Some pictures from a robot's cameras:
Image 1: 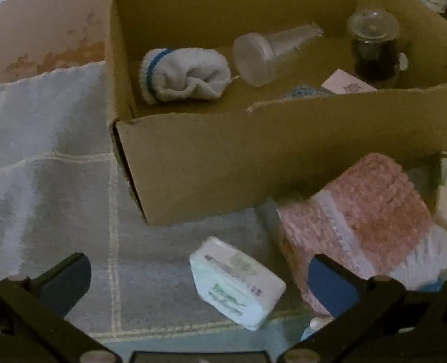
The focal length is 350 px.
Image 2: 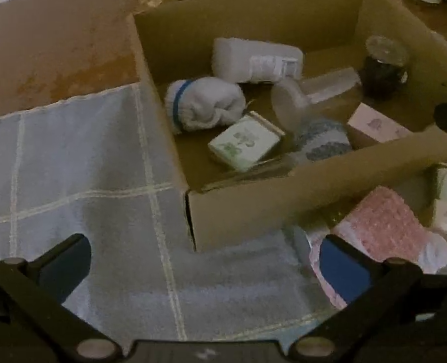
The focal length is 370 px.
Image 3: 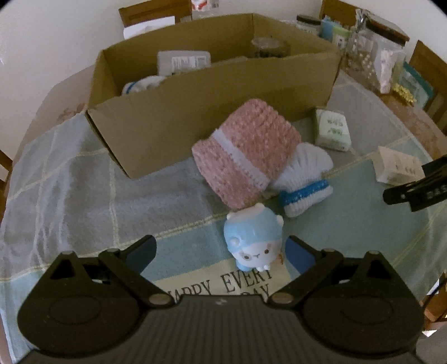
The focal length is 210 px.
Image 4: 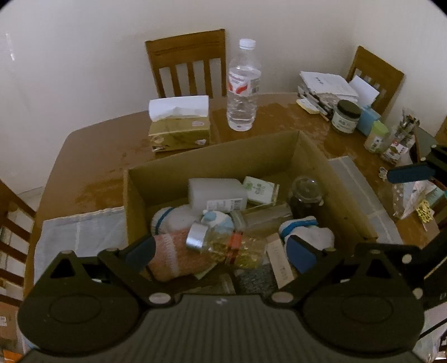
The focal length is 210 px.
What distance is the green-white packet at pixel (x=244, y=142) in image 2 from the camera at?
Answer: 13.7 in
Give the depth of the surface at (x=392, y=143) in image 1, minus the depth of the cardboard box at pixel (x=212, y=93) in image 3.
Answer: 2.0 in
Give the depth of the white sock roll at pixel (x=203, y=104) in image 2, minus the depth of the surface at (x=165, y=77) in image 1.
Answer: 2.2 in
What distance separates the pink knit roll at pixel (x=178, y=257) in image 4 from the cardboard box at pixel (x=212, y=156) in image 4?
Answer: 6.1 in
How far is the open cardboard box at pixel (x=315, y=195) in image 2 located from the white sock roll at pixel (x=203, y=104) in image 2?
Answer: 5.4 in
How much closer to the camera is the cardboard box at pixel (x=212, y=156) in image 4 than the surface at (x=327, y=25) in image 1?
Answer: 2.7 in
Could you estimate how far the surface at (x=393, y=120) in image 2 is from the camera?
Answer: 15.2 in
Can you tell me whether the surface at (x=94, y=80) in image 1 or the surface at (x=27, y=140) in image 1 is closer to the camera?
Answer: the surface at (x=27, y=140) in image 1
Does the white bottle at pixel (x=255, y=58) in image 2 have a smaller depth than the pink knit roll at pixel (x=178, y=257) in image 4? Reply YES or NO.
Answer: NO
